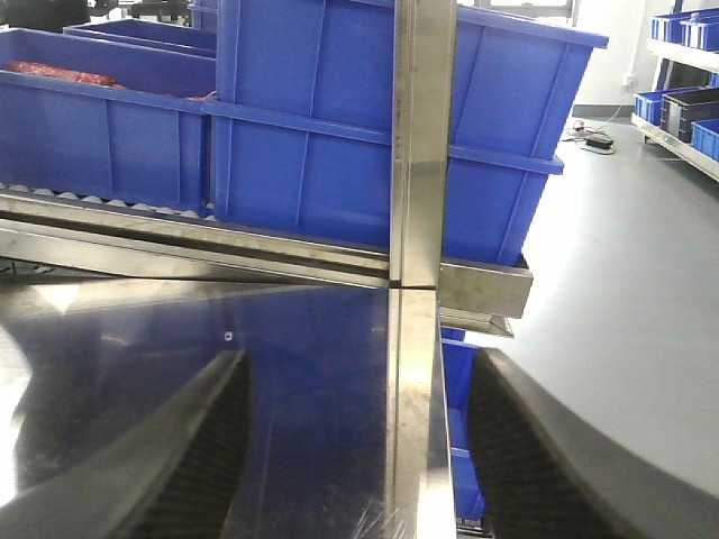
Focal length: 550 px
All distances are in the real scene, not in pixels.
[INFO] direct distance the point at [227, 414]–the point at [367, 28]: 64.6 cm.
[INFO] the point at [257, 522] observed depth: 39.9 cm.
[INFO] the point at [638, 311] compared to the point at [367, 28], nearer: The point at [367, 28].
